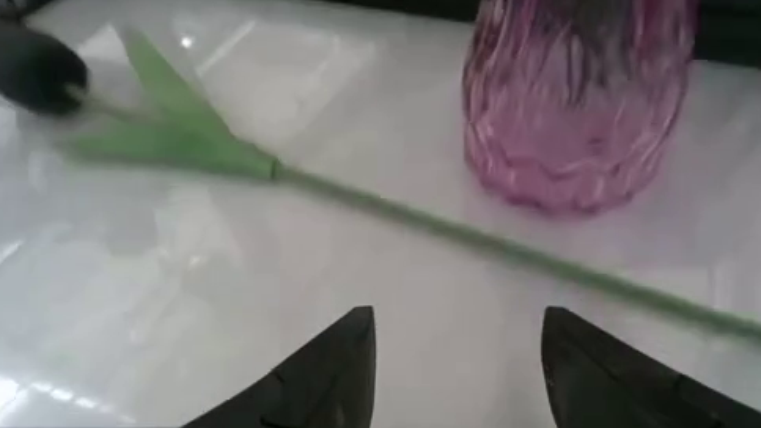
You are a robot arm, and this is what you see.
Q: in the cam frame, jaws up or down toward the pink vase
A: up
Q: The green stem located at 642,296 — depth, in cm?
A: about 14.7 cm
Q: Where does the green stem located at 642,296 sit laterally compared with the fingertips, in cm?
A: right: 5.6 cm
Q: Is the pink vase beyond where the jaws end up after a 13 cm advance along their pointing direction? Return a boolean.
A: false
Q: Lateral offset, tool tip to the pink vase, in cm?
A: right: 2.7 cm
